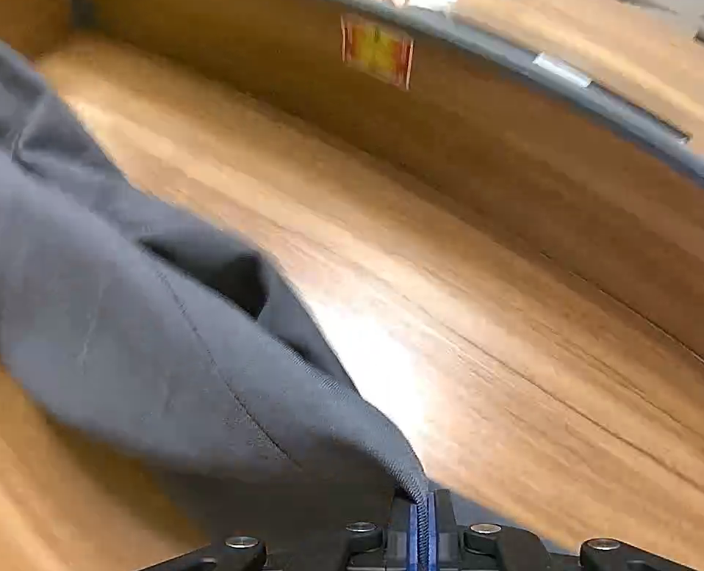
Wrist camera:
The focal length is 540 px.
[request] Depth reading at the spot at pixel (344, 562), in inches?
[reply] approximately 3.2 in
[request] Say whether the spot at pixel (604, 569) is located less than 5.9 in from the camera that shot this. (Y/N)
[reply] Y
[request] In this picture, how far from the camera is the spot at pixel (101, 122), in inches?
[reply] approximately 19.3 in
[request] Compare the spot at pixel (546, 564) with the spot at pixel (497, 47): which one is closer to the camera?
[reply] the spot at pixel (546, 564)
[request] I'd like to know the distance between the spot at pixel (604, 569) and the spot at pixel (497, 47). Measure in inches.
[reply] approximately 12.6 in
